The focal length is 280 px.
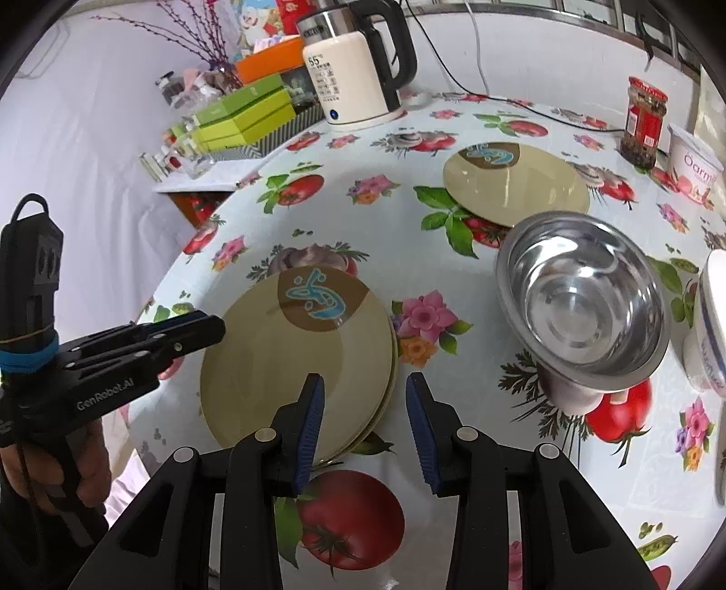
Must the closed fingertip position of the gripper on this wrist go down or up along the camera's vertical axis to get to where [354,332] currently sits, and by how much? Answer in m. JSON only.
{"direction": "up", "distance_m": 0.021}

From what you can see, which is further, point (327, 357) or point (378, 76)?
point (378, 76)

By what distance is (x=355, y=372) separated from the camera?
0.168 m

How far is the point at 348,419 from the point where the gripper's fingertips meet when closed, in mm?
35

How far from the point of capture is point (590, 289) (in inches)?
6.15

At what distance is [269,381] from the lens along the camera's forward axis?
185 millimetres

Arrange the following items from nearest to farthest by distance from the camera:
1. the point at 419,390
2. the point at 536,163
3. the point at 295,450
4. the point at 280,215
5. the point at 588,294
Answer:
the point at 295,450, the point at 419,390, the point at 588,294, the point at 536,163, the point at 280,215

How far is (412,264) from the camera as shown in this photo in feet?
0.703

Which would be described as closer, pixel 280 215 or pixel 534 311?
pixel 534 311

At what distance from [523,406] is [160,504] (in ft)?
0.568

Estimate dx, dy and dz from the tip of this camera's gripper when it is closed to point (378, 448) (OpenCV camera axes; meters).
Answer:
(0.008, 0.045, 0.021)

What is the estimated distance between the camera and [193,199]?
2.798ft

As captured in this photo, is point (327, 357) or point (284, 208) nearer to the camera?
point (327, 357)

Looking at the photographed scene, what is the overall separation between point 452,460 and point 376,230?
21.2cm

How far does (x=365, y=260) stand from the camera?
0.230 m

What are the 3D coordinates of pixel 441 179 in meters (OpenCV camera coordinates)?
(0.084, -0.138, 0.265)

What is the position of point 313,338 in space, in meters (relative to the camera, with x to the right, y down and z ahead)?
(-0.034, 0.021, 0.192)

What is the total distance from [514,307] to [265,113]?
1.890ft

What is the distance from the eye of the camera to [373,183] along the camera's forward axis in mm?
291

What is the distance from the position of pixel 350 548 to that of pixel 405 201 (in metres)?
0.287

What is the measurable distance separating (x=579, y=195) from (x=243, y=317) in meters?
0.316

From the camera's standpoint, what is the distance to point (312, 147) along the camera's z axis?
40.6cm

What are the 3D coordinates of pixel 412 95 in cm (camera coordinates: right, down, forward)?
(10.9, -46.4, 46.8)

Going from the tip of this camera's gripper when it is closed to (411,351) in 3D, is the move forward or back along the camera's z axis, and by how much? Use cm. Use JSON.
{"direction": "forward", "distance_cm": 4.8}

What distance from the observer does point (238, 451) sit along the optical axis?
6.8 centimetres

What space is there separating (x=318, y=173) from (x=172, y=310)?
0.258m

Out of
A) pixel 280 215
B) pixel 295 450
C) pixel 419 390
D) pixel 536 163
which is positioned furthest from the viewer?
pixel 280 215
